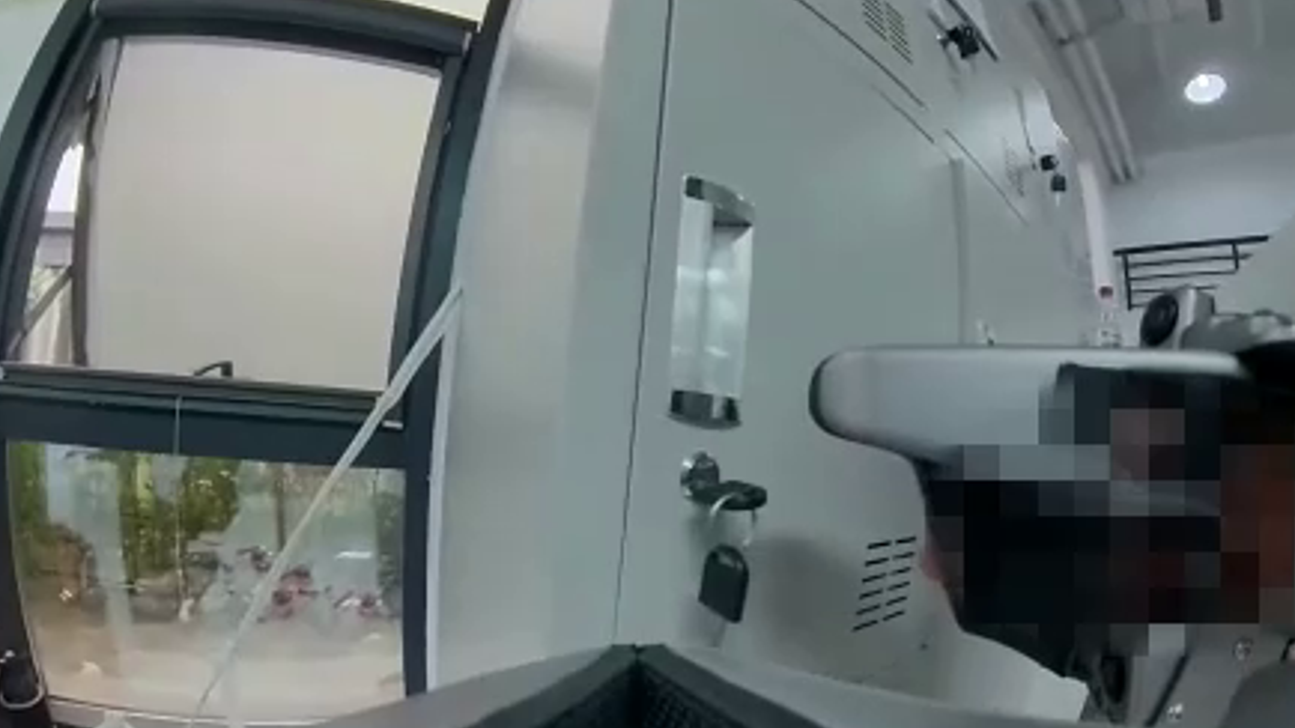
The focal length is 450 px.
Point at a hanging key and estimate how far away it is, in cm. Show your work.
Position in the image: (720, 568)
Opposite edges: (723, 544), (723, 622)
Size in pixels = 622 - 544 = 78 px
Actual size ~ 2.9 cm
Distance from the camera = focal length * actual size / size in pixels = 450 * 2.9 / 78 = 16.7 cm
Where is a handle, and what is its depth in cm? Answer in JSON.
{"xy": [705, 305], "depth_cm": 18.6}
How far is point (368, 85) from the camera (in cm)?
72.6
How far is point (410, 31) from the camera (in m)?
0.67
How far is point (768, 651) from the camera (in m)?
0.22
